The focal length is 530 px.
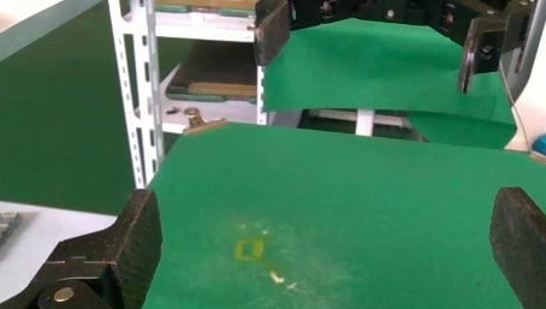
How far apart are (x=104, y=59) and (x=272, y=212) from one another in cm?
244.3

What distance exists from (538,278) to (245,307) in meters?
0.422

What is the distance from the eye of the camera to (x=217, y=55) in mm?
2042

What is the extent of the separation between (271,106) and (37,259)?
880 mm

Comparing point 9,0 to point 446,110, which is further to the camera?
point 446,110

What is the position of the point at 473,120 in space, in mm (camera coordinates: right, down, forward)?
(526, -88, 1359)

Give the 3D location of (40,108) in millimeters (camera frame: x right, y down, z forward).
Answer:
(-1039, -203, 2371)

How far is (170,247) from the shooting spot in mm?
587

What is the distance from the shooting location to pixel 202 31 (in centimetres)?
146.9

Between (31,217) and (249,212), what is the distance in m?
0.350

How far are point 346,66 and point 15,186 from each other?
1289 millimetres

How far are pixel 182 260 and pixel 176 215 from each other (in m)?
0.078

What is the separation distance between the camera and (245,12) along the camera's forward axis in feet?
5.104

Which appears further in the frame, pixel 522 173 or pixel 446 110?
pixel 446 110

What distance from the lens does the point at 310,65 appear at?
140.2cm

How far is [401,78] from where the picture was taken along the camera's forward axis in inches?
54.16

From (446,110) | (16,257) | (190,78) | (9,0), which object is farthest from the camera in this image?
(190,78)

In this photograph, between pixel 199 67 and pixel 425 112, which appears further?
pixel 199 67

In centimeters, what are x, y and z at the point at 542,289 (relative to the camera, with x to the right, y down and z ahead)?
(6.6, 3.3, 12.4)

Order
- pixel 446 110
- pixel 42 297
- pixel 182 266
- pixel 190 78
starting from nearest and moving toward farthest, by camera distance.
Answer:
pixel 42 297 → pixel 182 266 → pixel 446 110 → pixel 190 78

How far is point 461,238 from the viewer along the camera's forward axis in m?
0.619

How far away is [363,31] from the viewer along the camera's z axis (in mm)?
1336

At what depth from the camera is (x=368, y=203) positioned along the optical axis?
66.8cm
